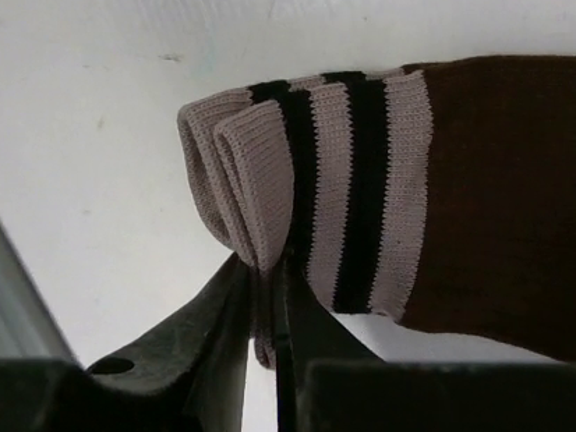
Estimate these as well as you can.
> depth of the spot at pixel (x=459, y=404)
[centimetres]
3.3
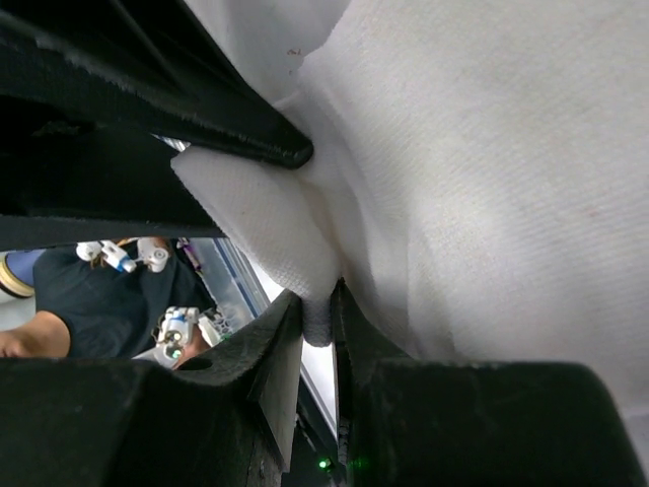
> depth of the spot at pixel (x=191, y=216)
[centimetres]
12.7
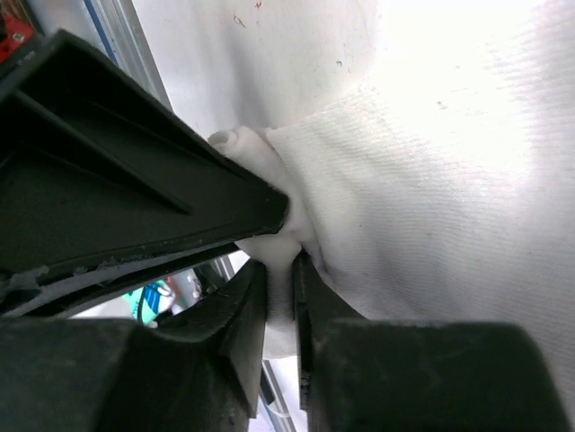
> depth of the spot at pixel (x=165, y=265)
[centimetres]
11.4
